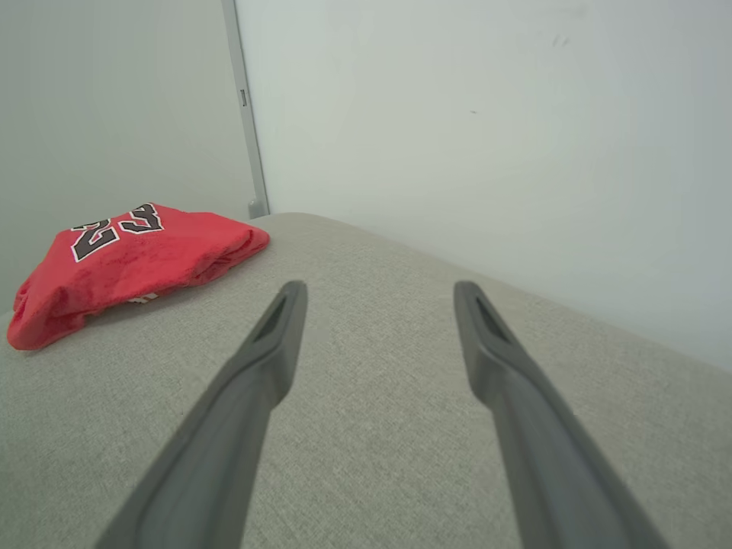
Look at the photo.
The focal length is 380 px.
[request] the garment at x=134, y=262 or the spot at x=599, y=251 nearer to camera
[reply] the garment at x=134, y=262
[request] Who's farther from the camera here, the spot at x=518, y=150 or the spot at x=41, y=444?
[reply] the spot at x=518, y=150
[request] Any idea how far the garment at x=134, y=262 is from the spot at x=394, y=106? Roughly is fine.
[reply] 465 mm
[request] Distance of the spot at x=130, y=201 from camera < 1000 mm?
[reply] yes
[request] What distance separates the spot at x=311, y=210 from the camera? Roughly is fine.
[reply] 908 mm
